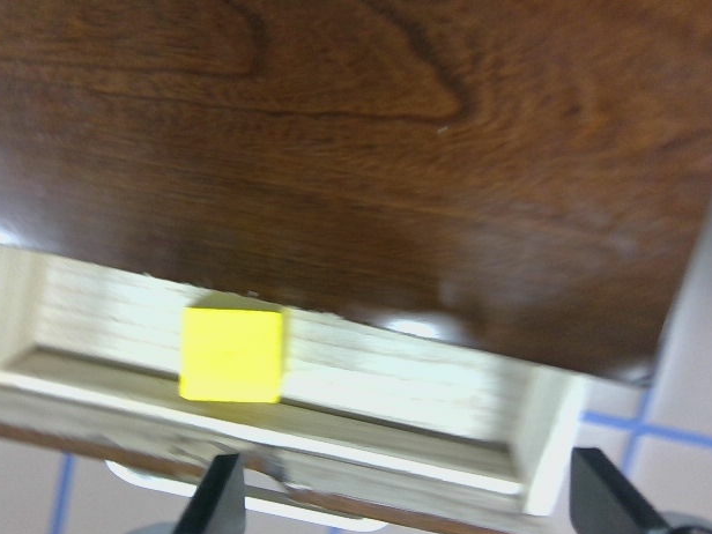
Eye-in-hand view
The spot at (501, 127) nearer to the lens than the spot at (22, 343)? Yep.
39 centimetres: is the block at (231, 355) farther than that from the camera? Nope.
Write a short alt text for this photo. A yellow block sits inside an open drawer beneath a dark brown wooden top, with a gripper's fingertips at the bottom edge.
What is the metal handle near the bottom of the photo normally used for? Pulling the drawer open
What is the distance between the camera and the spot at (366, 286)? 23.5 centimetres.
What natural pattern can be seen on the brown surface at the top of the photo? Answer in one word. Woodgrain
